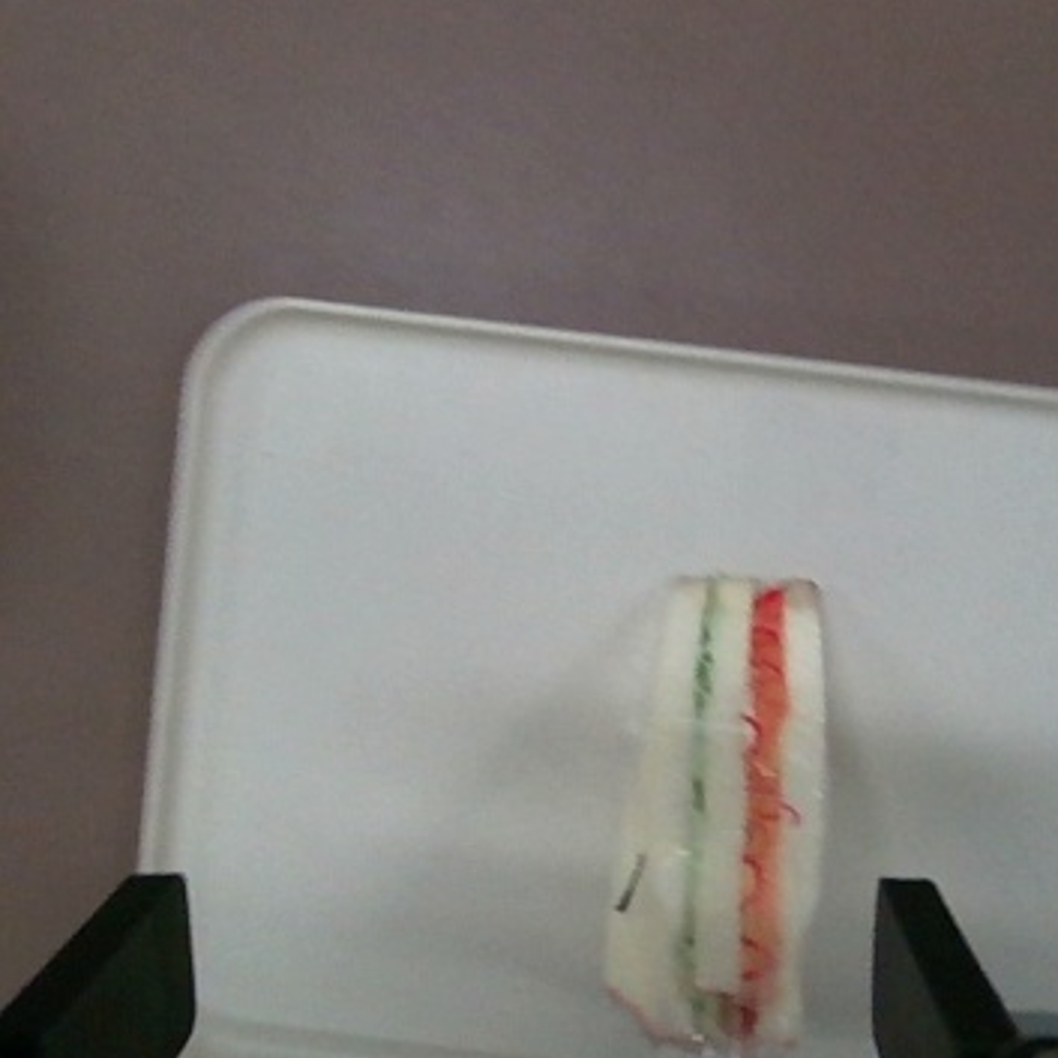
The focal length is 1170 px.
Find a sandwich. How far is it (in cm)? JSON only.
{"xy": [726, 807], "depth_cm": 36.1}
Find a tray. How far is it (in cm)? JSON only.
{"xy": [382, 687], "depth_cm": 39.0}
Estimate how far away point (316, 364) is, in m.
0.384
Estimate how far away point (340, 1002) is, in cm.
39.7
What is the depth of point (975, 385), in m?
0.376
